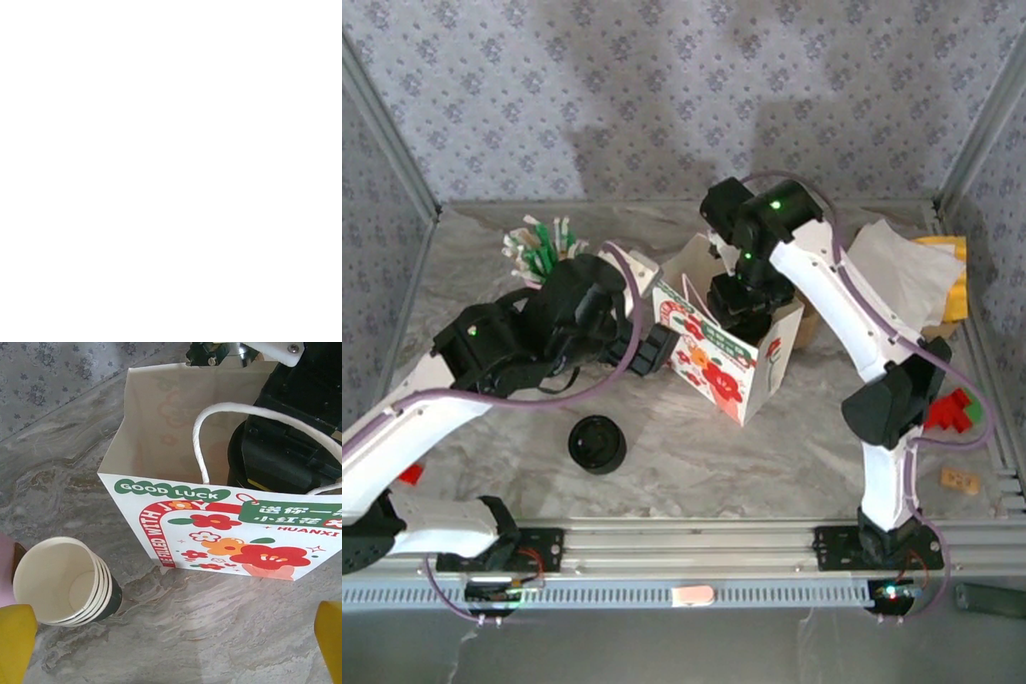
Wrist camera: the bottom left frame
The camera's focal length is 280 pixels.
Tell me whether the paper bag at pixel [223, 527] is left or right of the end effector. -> right
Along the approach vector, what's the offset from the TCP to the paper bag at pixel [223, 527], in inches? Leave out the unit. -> 6.5
